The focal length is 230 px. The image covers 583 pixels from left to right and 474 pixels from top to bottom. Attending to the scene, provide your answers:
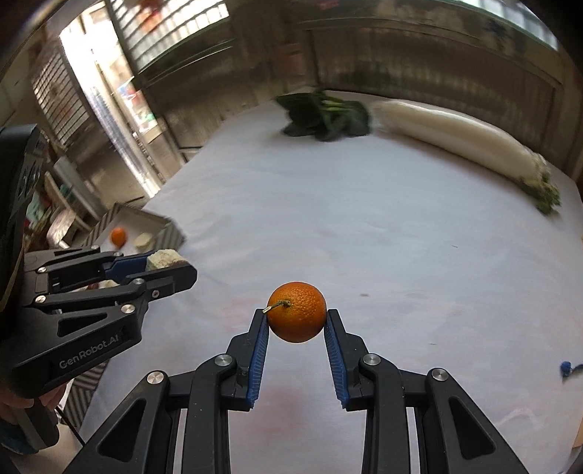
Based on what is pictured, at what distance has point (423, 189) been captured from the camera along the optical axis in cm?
24.3

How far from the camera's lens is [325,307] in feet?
0.373

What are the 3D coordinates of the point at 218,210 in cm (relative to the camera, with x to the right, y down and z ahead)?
(-9.7, -3.7, 29.4)

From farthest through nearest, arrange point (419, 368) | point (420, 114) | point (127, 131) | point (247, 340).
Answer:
point (127, 131) > point (420, 114) > point (419, 368) > point (247, 340)

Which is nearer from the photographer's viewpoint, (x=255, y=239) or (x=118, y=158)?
(x=255, y=239)

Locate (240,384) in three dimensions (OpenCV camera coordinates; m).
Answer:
(-0.018, 0.051, 0.066)

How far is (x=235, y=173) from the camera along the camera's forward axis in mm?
343

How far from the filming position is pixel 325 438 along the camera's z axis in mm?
115

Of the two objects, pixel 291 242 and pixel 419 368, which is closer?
pixel 419 368

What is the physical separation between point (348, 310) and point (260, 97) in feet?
2.243

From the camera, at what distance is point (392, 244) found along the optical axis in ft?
0.678

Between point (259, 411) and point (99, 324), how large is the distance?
0.439 feet

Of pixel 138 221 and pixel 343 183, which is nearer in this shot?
pixel 343 183

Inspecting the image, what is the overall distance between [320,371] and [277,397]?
0.131ft

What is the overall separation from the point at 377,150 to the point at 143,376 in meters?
0.416

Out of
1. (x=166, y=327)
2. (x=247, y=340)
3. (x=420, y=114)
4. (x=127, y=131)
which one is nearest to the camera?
(x=247, y=340)

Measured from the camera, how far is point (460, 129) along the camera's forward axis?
0.238m

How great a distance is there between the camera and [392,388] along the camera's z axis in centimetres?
5.6

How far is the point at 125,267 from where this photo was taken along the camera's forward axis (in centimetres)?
12.8

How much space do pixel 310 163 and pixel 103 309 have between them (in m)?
0.300

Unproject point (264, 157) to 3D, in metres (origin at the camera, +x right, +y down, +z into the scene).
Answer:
(-0.044, -0.129, 0.354)

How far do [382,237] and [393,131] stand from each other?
231 mm

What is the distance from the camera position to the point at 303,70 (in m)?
0.484
